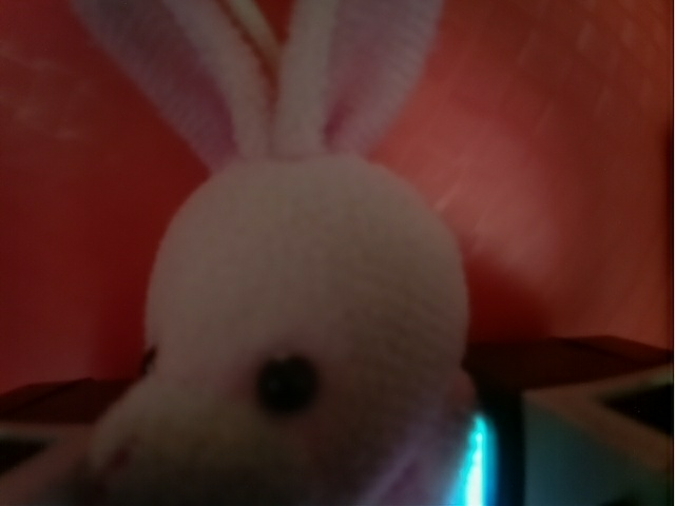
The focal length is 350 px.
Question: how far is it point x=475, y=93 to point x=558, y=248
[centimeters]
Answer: 3.3 centimeters.

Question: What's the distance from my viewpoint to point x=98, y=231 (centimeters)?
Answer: 6.0 centimeters.

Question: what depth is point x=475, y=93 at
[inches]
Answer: 2.3 inches.

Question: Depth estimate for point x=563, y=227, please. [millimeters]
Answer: 63 millimeters.

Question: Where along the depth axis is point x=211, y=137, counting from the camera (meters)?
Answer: 0.050 meters.

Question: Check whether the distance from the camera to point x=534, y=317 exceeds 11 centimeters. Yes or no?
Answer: No.

